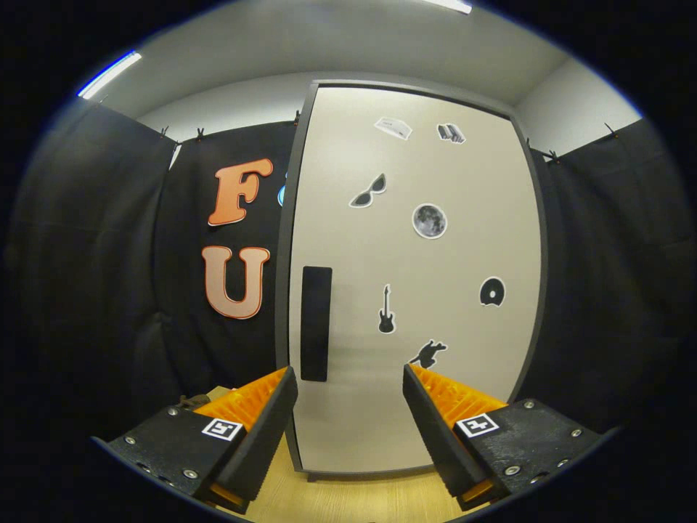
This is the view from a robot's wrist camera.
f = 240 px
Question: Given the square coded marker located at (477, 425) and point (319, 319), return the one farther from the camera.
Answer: Point (319, 319)

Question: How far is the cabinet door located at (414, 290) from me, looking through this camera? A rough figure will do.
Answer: About 26 centimeters

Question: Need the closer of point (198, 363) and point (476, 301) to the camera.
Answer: Point (476, 301)

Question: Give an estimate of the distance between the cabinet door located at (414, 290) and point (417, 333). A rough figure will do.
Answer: About 6 centimeters

